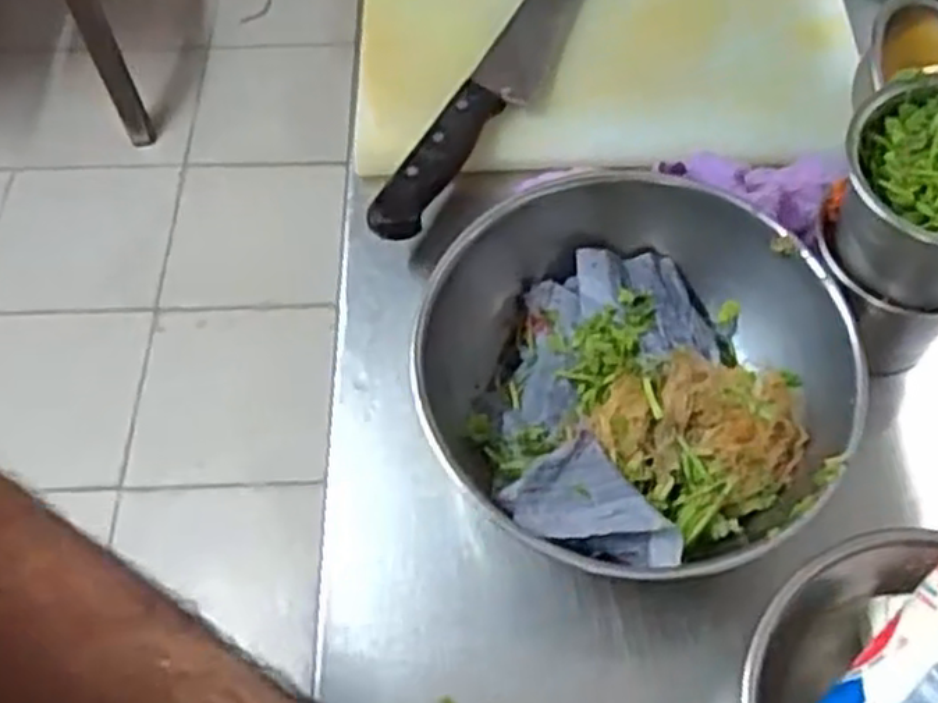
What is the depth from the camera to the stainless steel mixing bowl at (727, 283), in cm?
50.1
